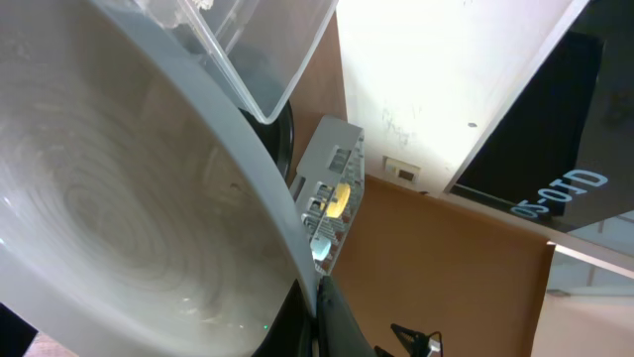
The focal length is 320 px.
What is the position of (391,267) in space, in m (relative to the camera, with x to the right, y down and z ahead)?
(0.258, 0.309, 1.137)

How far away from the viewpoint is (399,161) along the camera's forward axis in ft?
3.534

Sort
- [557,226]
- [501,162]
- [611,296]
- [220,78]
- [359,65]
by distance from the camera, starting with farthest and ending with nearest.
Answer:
[611,296] > [557,226] > [501,162] > [359,65] > [220,78]

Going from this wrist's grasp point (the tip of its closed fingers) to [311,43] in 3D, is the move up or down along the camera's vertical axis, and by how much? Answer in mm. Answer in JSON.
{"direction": "up", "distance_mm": 176}

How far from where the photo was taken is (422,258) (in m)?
1.138

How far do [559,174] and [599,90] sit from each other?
0.983 feet

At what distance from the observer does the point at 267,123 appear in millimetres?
298

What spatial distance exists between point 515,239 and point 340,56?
0.908 m

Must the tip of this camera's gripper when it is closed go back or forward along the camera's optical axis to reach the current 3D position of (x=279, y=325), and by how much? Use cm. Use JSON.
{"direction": "back", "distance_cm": 3.0}

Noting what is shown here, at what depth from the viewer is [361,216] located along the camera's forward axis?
47.41 inches

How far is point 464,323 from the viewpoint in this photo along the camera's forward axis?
1.062 m

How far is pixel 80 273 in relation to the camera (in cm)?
15.2

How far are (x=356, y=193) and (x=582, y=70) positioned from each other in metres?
0.689

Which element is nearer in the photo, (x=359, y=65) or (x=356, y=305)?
(x=359, y=65)

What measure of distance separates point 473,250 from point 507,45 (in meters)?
0.791

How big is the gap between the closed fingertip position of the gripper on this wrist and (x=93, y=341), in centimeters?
13.4

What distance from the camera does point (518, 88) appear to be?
0.616 metres

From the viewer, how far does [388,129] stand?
93.6 centimetres

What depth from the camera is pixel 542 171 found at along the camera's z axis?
81.0cm

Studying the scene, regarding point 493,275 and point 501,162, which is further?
point 493,275

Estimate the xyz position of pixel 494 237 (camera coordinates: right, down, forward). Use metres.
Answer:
(0.627, 0.205, 1.139)

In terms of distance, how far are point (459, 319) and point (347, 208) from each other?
524 millimetres

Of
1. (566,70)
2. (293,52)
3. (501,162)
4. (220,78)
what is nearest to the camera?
(220,78)

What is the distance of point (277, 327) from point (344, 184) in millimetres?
810

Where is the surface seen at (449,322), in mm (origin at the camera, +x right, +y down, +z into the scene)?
(436, 477, 1067)

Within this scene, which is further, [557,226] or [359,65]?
[557,226]

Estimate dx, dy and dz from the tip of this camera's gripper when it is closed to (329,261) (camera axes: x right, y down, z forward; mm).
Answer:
(38, 251, 1033)
